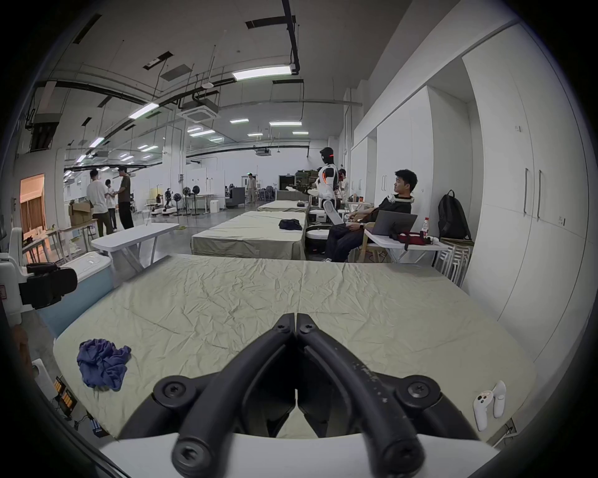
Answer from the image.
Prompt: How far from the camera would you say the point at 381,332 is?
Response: 0.54 m

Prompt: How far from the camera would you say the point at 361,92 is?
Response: 4.68 m

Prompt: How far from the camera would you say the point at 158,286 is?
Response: 0.71 m

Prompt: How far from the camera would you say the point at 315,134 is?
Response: 7.05 m

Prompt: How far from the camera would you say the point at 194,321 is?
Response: 0.55 m

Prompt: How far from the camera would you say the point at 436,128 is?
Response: 1.24 m

